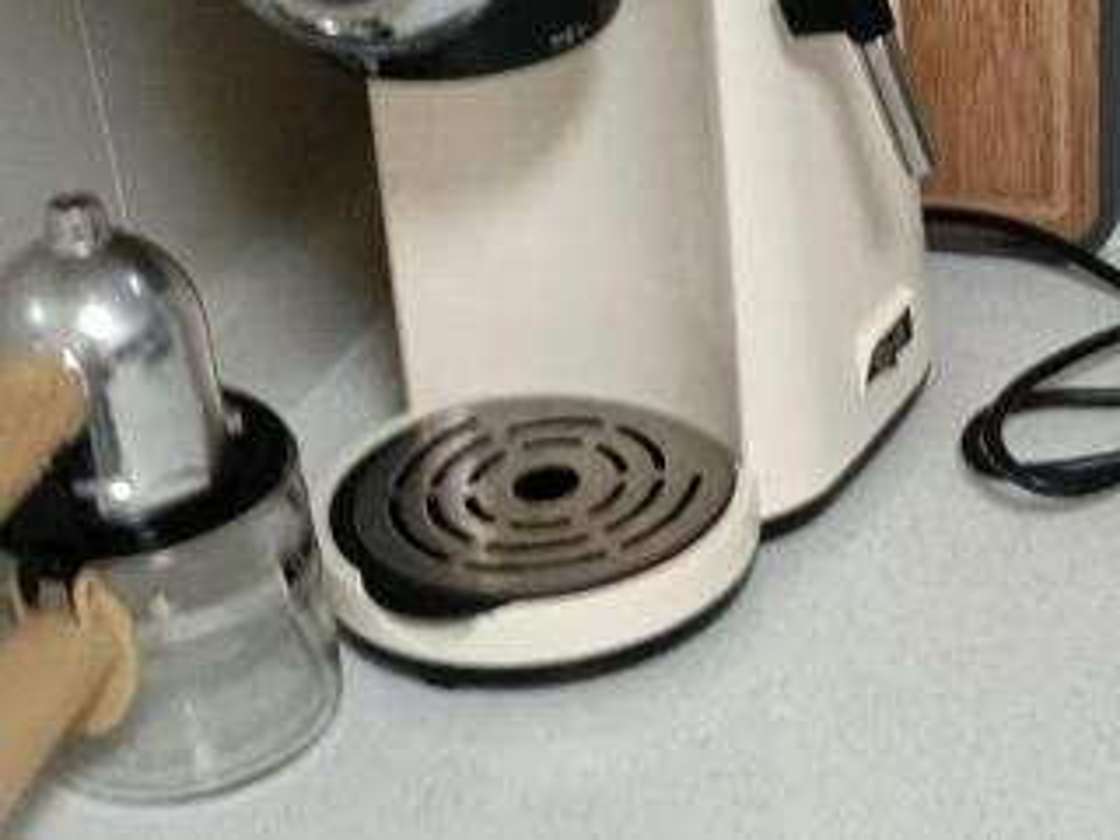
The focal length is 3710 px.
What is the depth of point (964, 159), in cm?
113.1
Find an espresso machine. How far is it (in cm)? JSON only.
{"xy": [586, 5], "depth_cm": 92.0}
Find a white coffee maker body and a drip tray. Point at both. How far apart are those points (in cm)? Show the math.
White coffee maker body: at (656, 120), depth ≈ 97.5 cm
Drip tray: at (523, 502), depth ≈ 98.9 cm
Offset in the image plane ≈ 10.8 cm
Depth offset = 98.9 - 97.5 = 1.4 cm
Distance = √(offset in the image plane² + depth offset²) = √(10.8² + 1.4²) = 10.9 cm
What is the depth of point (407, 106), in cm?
98.9
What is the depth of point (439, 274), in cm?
101.0
